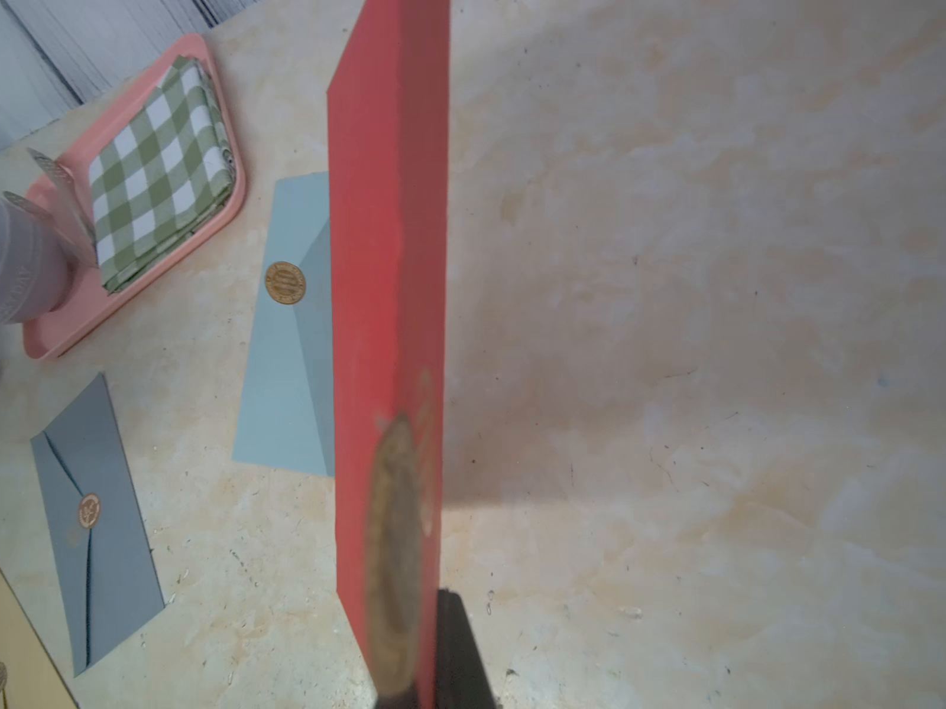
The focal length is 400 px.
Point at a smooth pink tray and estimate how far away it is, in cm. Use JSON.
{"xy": [52, 333], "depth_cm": 41.1}
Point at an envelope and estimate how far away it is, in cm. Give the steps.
Location: (100, 545)
Opposite edges: (74, 400), (120, 642)
Span in pixels = sqrt((120 - 74)**2 + (642 - 400)**2) = 246 px
Actual span ~ 21.1 cm
Distance = focal length * actual span / span in pixels = 400 * 21.1 / 246 = 34.3 cm
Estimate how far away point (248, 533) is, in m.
0.287
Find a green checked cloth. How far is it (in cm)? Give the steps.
Location: (163, 175)
Opposite edges: (97, 257), (219, 108)
Span in pixels = sqrt((219 - 97)**2 + (257 - 108)**2) = 193 px
Actual span ~ 17.4 cm
Distance = focal length * actual span / span in pixels = 400 * 17.4 / 193 = 36.1 cm
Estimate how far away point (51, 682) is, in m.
0.335
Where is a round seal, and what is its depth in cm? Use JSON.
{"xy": [285, 282], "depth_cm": 24.1}
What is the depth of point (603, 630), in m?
0.199
